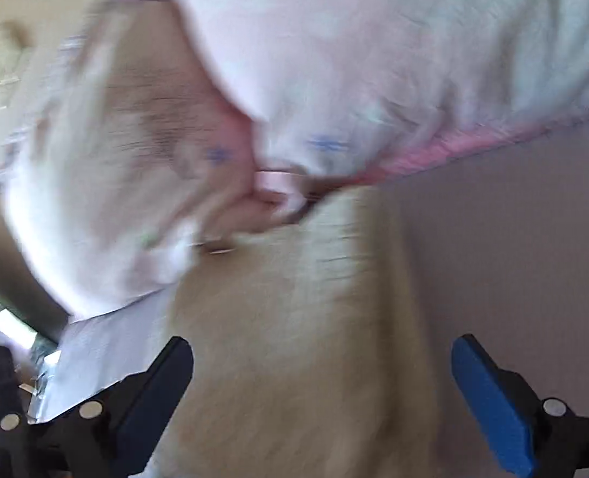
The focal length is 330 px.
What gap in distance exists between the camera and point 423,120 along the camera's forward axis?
0.729 ft

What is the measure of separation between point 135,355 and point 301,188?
30.7 cm

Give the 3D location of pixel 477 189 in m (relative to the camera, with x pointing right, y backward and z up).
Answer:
(0.148, -0.239, 0.042)

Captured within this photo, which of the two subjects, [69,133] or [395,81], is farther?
[69,133]

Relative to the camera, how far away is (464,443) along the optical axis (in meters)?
0.140

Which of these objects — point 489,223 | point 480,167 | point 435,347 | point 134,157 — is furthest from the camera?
point 134,157

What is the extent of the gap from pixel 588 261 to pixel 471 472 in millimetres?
147

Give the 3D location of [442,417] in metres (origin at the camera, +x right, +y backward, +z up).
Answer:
(0.084, -0.158, -0.104)

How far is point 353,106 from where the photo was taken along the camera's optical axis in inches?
8.81

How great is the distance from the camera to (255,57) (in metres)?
0.221

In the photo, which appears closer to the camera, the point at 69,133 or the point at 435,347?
the point at 435,347

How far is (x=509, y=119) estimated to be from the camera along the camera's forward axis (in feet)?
0.697

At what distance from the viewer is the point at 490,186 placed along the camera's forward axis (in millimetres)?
232

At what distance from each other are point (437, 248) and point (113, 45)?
33.8cm

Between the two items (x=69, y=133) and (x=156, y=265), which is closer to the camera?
(x=69, y=133)

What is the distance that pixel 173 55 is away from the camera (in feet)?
0.855

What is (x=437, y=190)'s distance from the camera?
0.867 ft

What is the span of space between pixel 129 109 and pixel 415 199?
27.5cm

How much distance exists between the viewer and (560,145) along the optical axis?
0.680 ft

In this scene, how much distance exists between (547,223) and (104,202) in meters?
0.406

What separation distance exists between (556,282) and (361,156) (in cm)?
17.8

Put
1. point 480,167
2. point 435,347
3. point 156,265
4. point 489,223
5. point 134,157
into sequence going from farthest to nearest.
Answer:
point 156,265, point 134,157, point 480,167, point 489,223, point 435,347

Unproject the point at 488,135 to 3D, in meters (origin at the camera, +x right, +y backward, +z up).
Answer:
(0.160, -0.234, 0.089)
